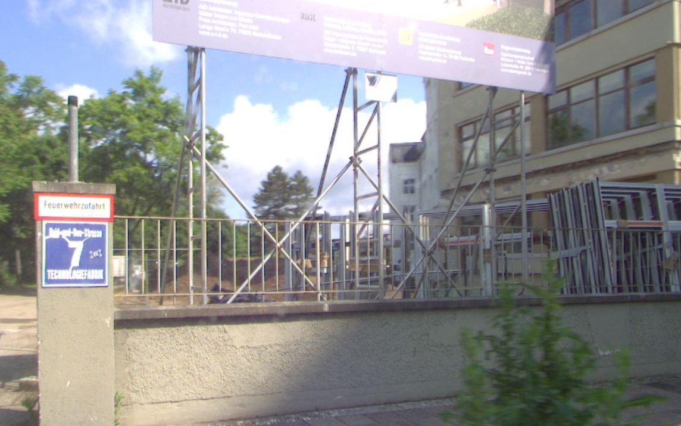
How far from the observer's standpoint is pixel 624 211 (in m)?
10.1

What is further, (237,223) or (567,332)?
(567,332)

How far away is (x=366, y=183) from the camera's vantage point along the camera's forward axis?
6.61 m

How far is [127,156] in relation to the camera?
29.5m

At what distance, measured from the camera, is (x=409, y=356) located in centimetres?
601

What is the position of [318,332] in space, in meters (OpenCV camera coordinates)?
(-0.22, 1.10, 5.57)

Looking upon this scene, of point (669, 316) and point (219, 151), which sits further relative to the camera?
point (219, 151)

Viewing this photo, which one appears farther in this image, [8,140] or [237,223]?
[8,140]

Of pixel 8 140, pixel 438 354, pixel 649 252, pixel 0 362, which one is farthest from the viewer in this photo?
pixel 8 140

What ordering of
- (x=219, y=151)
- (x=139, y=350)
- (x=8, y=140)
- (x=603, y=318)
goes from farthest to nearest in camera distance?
(x=219, y=151) > (x=8, y=140) > (x=603, y=318) > (x=139, y=350)

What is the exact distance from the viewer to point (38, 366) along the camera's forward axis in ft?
26.1

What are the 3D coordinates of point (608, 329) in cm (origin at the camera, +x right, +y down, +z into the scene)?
(308, 133, 723)

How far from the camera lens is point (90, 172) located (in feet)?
107

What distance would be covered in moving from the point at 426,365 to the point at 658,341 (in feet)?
10.8

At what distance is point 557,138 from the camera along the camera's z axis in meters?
36.5

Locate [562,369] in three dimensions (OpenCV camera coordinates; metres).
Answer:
(2.47, 1.71, 6.91)

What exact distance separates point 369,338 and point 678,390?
387 cm

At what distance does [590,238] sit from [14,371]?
27.9ft

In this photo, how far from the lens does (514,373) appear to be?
6.59 m

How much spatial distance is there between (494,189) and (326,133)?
23.8 metres

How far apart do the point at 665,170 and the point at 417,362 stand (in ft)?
63.9

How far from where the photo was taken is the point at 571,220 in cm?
920

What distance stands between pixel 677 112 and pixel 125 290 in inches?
884
